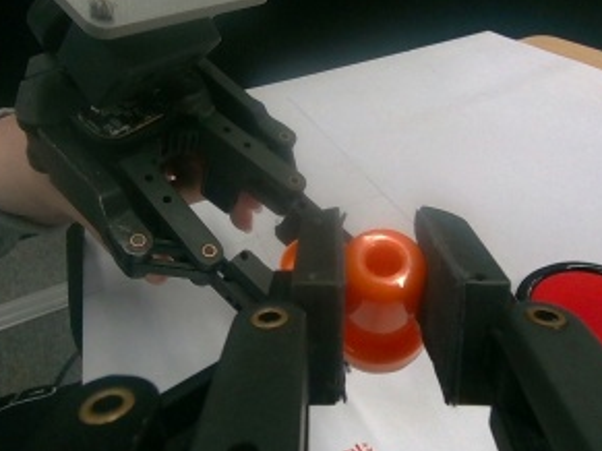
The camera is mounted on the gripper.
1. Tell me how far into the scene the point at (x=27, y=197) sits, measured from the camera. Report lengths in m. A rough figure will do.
approximately 0.20 m
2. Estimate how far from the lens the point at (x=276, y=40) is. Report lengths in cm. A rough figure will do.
approximately 58 cm
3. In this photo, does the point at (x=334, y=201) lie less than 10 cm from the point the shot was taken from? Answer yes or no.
no
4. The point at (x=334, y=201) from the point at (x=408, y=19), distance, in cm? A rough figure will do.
approximately 49 cm
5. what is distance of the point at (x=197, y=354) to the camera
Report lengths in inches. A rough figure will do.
approximately 9 in
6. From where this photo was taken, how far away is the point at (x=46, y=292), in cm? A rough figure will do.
approximately 134 cm
